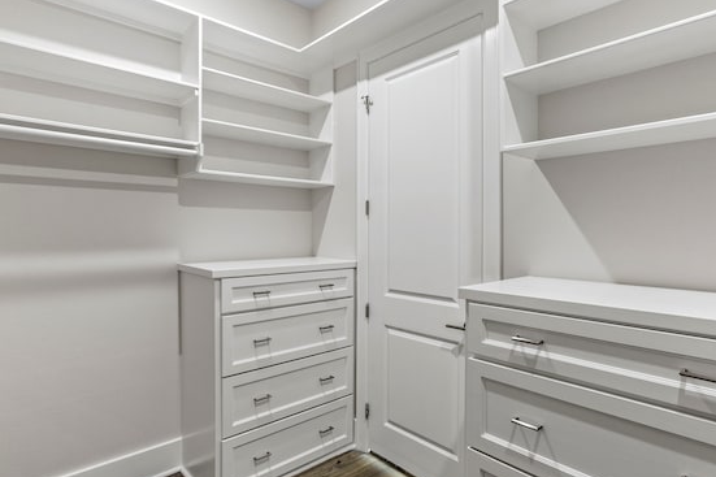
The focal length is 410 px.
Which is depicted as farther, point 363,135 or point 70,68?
point 363,135

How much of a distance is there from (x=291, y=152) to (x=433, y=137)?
1.08 metres

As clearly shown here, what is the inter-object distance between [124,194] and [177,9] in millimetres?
923

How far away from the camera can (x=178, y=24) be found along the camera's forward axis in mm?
2084

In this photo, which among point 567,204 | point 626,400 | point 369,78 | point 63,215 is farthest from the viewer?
point 369,78

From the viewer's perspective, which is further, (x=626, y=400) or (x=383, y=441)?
(x=383, y=441)

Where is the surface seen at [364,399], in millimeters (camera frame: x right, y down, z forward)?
(40, 915, 2350)

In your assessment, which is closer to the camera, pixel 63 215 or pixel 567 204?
pixel 567 204

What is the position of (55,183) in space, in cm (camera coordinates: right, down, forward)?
(-135, -25, 189)

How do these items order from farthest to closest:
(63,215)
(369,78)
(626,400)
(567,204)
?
(369,78)
(63,215)
(567,204)
(626,400)

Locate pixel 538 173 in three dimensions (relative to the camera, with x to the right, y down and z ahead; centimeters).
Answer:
(74, -27, 165)

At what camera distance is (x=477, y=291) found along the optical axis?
1.33m

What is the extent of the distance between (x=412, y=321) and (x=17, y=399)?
5.86 ft

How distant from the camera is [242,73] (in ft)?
8.11

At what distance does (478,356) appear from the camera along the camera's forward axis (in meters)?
1.36

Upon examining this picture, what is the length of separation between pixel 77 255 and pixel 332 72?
1.71 m

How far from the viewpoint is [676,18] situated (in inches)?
50.7

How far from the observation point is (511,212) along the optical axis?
172cm

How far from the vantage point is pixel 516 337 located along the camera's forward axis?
4.09 feet

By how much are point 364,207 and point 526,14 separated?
1.23 metres

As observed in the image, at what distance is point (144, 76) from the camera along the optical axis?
190 cm

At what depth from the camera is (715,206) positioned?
1.24 metres

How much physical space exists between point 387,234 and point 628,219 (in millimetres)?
1128
